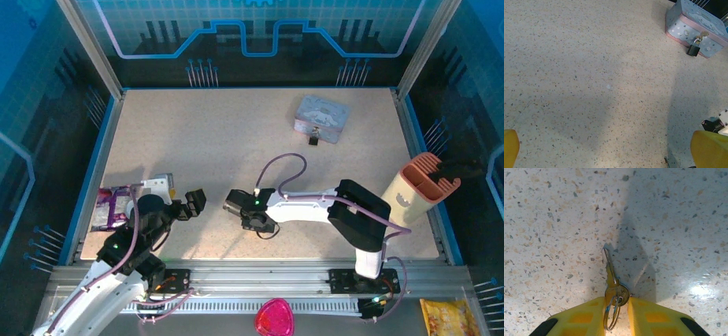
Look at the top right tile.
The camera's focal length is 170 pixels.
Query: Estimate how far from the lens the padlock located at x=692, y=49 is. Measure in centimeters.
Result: I'd estimate 50.0 cm.
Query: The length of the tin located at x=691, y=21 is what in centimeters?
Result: Roughly 20.9 cm at its longest.
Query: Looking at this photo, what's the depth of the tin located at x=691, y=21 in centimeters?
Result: 46.9 cm from the camera.
